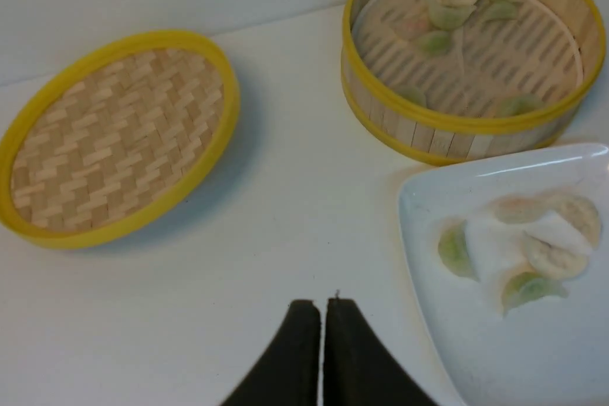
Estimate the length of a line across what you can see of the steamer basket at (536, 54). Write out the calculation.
Actual span ≈ 24.7 cm
Opposite edges: (341, 77), (596, 77)
Span in pixels = 596 - 341 = 255 px
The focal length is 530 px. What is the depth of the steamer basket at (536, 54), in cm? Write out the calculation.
Distance from the camera = focal length · actual span / span in pixels = 530 · 24.7 / 255 = 51.3 cm
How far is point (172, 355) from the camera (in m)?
0.45
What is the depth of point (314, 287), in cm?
47.2
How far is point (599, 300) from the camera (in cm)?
46.2
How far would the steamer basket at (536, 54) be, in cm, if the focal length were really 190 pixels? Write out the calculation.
Distance from the camera = focal length · actual span / span in pixels = 190 · 24.7 / 255 = 18.4 cm
